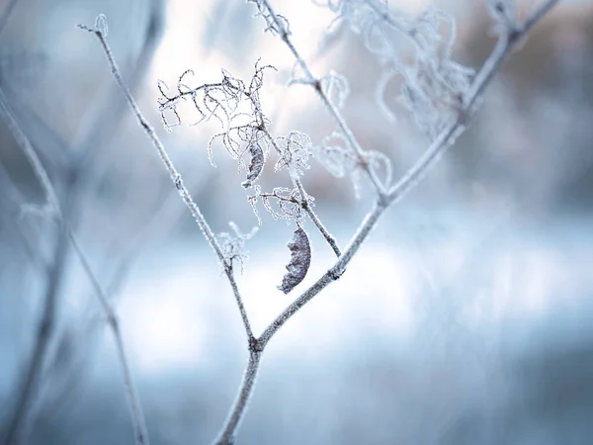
Along its longest axis, the frost-covered branch near (x=171, y=169) measures 0.10m.
The overall length of the dried seed pod near (x=296, y=260) works out to 0.02m.
